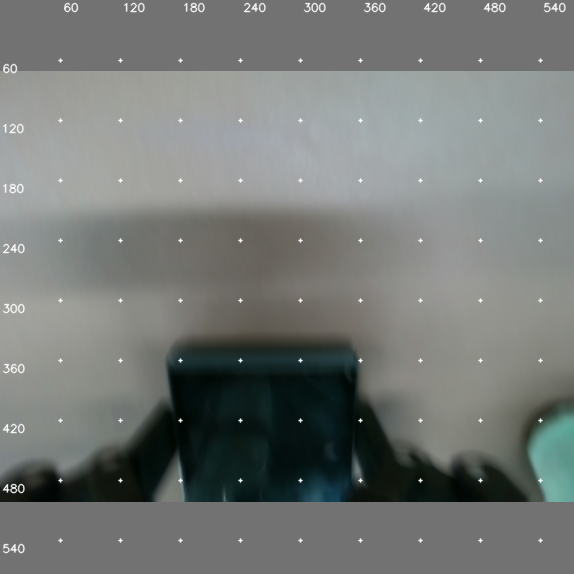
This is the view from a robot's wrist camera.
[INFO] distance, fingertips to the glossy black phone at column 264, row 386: 46 millimeters
